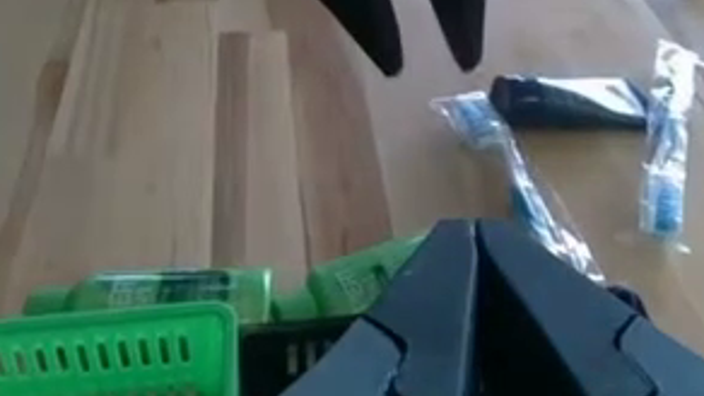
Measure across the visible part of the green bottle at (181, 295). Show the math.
Actual span ≈ 9.6 cm
Edge pixels: (30, 295), (268, 295)
Span in pixels = 268 − 30 = 238 px
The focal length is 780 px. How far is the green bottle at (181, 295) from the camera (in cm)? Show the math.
Distance from the camera = focal length × actual span ÷ span in pixels = 780 × 9.6 ÷ 238 = 31.5 cm
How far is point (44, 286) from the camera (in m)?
0.342
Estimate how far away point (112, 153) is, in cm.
41.2
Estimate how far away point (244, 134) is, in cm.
43.2
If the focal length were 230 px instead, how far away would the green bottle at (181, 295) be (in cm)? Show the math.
Distance from the camera = focal length × actual span ÷ span in pixels = 230 × 9.6 ÷ 238 = 9.3 cm
